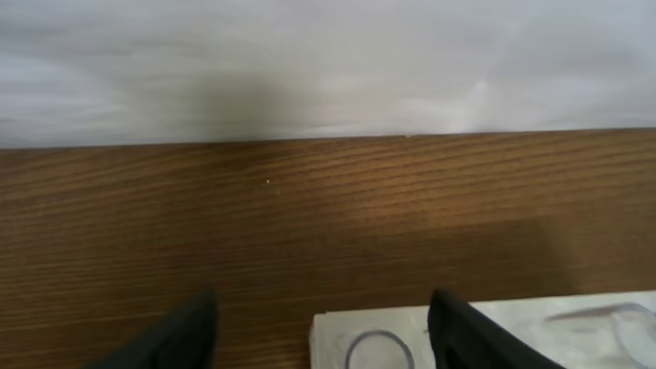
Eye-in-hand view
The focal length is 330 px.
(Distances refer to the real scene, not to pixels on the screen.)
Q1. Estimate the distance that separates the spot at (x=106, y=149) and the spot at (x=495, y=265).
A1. 298 millimetres

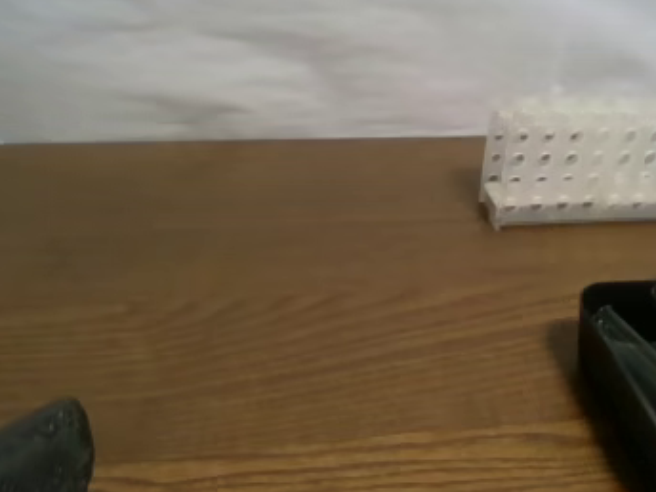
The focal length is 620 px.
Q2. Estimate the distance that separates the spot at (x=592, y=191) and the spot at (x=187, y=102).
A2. 385 millimetres

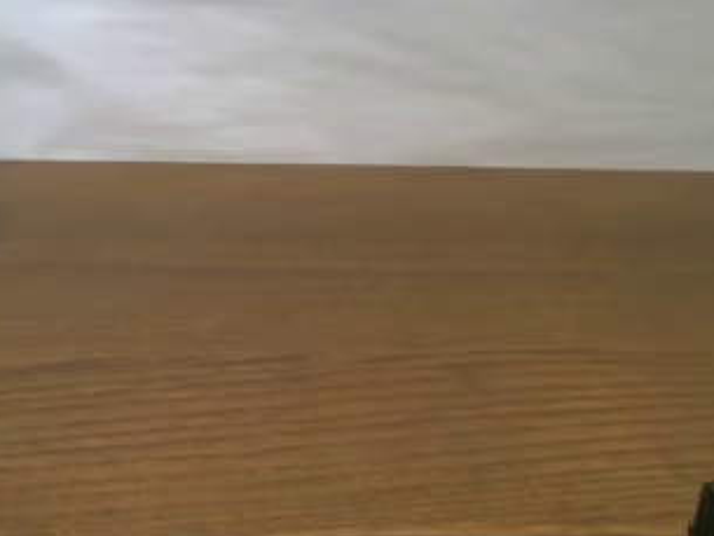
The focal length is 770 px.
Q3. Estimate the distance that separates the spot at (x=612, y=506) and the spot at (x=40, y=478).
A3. 250 millimetres

